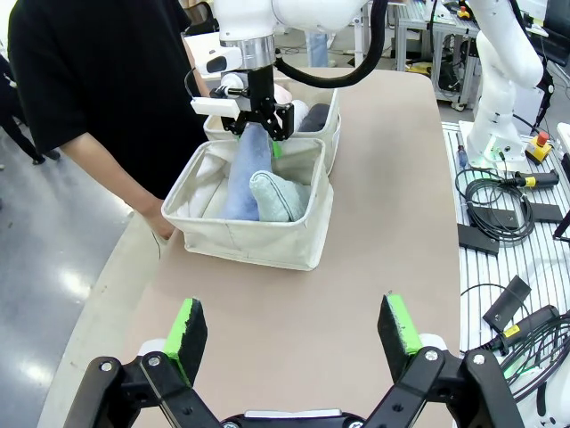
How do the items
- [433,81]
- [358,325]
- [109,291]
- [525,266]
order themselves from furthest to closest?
[433,81]
[109,291]
[525,266]
[358,325]

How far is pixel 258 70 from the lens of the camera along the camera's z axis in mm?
457

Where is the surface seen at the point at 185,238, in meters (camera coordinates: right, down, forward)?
(-0.195, 0.042, 0.623)

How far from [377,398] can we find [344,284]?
0.207 metres

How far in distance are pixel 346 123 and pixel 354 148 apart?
0.357 feet

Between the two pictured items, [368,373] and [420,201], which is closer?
[368,373]

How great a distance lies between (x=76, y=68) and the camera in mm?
501

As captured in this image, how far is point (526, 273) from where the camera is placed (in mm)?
642

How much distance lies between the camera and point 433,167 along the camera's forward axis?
2.305 feet

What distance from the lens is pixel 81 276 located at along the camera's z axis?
1773 mm

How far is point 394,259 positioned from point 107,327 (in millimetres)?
1604

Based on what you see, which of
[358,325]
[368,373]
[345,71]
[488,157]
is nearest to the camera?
[368,373]

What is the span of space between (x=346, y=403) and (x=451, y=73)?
8.574 feet

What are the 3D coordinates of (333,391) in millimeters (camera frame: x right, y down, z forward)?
(77, 269, 446)

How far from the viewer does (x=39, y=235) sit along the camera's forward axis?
207.7cm

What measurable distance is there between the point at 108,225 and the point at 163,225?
150.7 cm

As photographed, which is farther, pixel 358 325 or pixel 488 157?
pixel 488 157

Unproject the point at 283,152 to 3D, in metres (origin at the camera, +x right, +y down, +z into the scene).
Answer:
(0.000, -0.131, 0.644)

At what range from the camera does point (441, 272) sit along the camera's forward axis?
54.1 cm

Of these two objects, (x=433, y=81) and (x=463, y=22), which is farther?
(x=433, y=81)

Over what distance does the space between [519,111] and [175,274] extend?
7.868 ft

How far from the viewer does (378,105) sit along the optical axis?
2.888 feet

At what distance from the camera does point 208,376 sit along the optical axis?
0.484m
